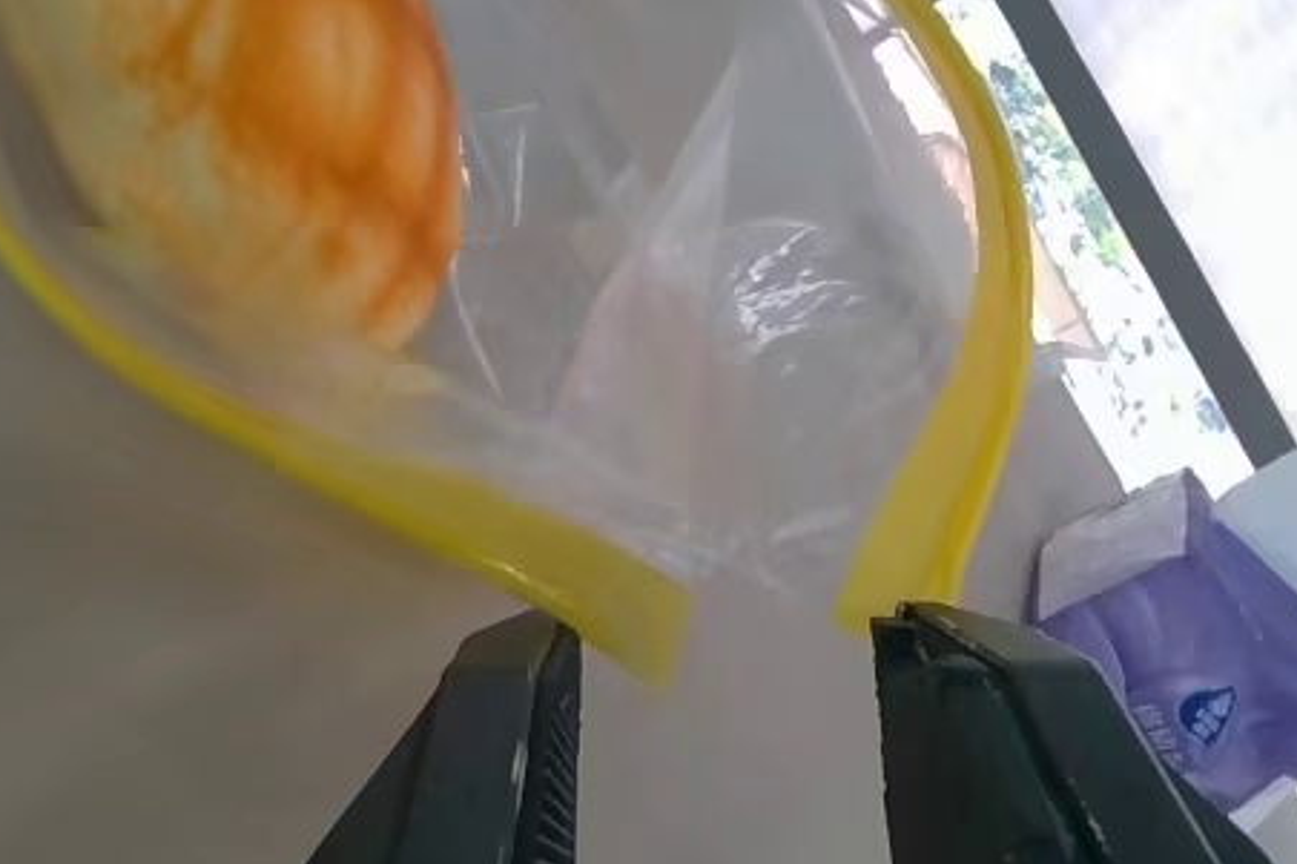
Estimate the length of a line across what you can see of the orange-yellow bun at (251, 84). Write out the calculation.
Actual span ≈ 4.8 cm
Opposite edges: (65, 157), (431, 14)
Span in the image = √((431 − 65)² + (157 − 14)²) = 393 px
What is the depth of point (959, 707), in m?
0.076
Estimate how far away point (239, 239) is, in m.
0.134
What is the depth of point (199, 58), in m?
0.122
